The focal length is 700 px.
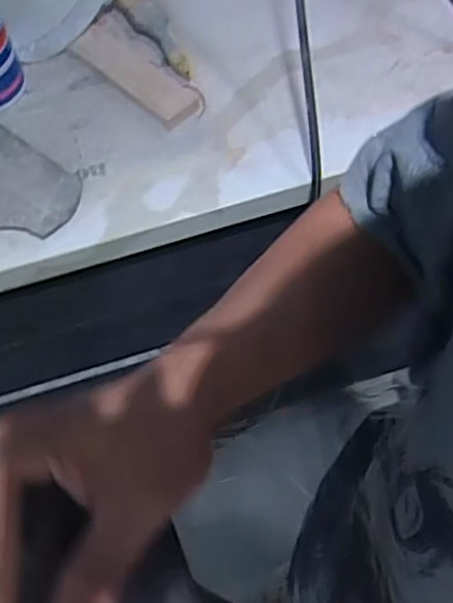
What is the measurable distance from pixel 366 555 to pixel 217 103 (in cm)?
61.8

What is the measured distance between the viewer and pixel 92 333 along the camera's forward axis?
1001 mm

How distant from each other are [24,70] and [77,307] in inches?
12.27

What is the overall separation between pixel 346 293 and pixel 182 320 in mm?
650

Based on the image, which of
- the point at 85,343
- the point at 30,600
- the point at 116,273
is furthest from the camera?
the point at 85,343

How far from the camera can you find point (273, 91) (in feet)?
2.813

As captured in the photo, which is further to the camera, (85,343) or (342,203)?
(85,343)

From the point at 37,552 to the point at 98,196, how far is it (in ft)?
1.975

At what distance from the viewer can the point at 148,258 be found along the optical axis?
2.787 feet

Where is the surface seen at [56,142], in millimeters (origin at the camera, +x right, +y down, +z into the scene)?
(-205, -192, 845)

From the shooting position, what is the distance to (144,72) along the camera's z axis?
0.885m

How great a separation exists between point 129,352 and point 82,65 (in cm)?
42.8

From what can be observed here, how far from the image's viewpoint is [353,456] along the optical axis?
623 mm

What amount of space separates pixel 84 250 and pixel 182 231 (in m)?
0.115

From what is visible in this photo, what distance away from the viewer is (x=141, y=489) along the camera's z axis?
28.6 centimetres

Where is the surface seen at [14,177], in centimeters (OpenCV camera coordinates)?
(-25.3, -14.8, 83.7)

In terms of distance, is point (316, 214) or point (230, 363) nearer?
point (230, 363)

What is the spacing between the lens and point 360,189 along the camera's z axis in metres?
0.422

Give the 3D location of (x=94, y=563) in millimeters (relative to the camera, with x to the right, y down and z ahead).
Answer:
(-51, 100, 269)

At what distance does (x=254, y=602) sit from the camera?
1332mm

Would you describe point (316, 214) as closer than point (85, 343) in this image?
Yes

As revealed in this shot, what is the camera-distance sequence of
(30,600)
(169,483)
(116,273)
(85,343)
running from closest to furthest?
(30,600)
(169,483)
(116,273)
(85,343)

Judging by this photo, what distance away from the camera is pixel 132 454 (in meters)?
0.288
